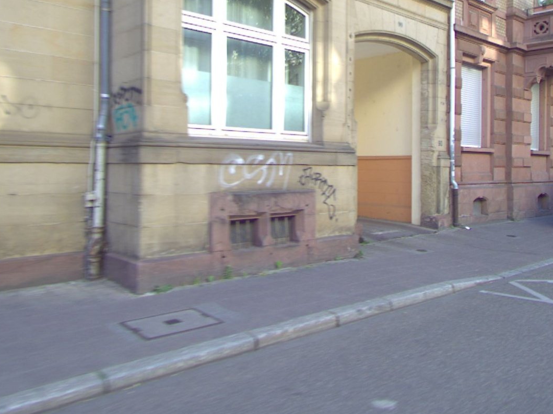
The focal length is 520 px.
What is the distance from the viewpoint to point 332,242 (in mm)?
7888

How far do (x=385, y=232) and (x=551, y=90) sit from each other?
868 cm

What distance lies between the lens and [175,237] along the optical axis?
6.11m

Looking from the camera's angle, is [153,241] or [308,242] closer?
[153,241]

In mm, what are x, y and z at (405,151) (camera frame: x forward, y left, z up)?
(12696, -3150, 1302)

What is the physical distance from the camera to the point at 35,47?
5901 millimetres

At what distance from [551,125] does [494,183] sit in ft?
12.5

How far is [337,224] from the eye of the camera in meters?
8.04

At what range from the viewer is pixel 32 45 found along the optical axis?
588 cm

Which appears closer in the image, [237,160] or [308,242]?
[237,160]

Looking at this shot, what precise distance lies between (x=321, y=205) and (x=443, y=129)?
553cm

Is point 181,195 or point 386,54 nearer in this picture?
point 181,195

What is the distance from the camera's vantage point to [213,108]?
6.77 m

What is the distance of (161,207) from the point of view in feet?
19.6

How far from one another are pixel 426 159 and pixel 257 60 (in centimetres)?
585

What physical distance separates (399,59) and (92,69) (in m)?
8.43

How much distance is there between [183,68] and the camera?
6.44 meters

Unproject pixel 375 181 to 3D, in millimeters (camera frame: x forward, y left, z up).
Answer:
(13395, -2536, 651)

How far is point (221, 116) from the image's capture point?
6.92 metres

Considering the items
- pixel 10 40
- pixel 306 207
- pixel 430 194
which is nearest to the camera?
pixel 10 40

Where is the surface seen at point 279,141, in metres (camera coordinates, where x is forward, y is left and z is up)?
(7.18, -0.04, 0.88)

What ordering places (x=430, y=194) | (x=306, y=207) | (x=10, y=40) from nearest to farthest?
(x=10, y=40)
(x=306, y=207)
(x=430, y=194)

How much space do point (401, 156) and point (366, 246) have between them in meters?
4.33
